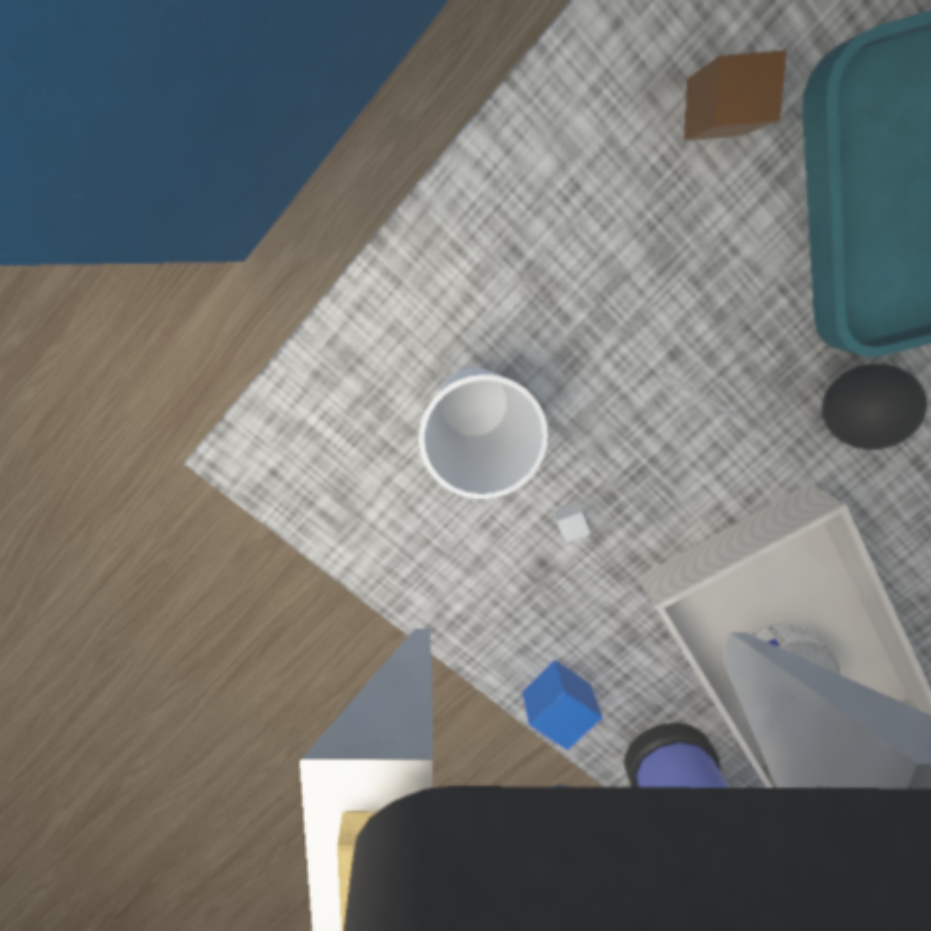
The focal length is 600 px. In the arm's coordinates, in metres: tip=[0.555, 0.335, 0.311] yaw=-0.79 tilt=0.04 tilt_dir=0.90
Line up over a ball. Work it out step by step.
Ball: at (873, 406)
Where the gripper would land: (476, 373)
Error right in the picture ≈ 0.282 m
Error up in the picture ≈ -0.009 m
Picture right, in the arm's axes = (cos(yaw), sin(yaw)) = (cos(-0.79), sin(-0.79)) = (0.704, -0.710)
Picture up, in the arm's axes = (-sin(yaw), cos(yaw)) = (0.710, 0.704)
Move = error right × picture right + error up × picture up = 0.282 × (0.704, -0.710) + (-0.009) × (0.710, 0.704) = (0.192, -0.207) m
Target = tip + move = (0.555, 0.335) + (0.192, -0.207) = (0.747, 0.128) m
Distance to move = √(0.192² + (-0.207)²) = 0.282 m
Lined up to begin with (within 0.02 m)? 0.282 ≥ 0.02, so no
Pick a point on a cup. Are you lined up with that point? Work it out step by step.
Cup: at (481, 435)
Where the gripper would land: (476, 373)
Error right in the picture ≈ 0.007 m
Error up in the picture ≈ -0.054 m
Picture right, in the arm's axes = (cos(yaw), sin(yaw)) = (cos(-0.79), sin(-0.79)) = (0.704, -0.710)
Picture up, in the arm's axes = (-sin(yaw), cos(yaw)) = (0.710, 0.704)
Move = error right × picture right + error up × picture up = 0.007 × (0.704, -0.710) + (-0.054) × (0.710, 0.704) = (-0.033, -0.043) m
Target = tip + move = (0.555, 0.335) + (-0.033, -0.043) = (0.522, 0.292) m
Distance to move = √((-0.033)² + (-0.043)²) = 0.054 m
Lined up (within 0.02 m)? 0.054 ≥ 0.02, so no
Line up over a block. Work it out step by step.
Block: at (734, 96)
Where the gripper would land: (476, 373)
Error right in the picture ≈ 0.149 m
Error up in the picture ≈ 0.182 m
Picture right, in the arm's axes = (cos(yaw), sin(yaw)) = (cos(-0.79), sin(-0.79)) = (0.704, -0.710)
Picture up, in the arm's axes = (-sin(yaw), cos(yaw)) = (0.710, 0.704)
Move = error right × picture right + error up × picture up = 0.149 × (0.704, -0.710) + 0.182 × (0.710, 0.704) = (0.234, 0.022) m
Target = tip + move = (0.555, 0.335) + (0.234, 0.022) = (0.789, 0.357) m
Distance to move = √(0.234² + 0.022²) = 0.235 m
Lined up to begin with (within 0.02 m)? 0.235 ≥ 0.02, so no
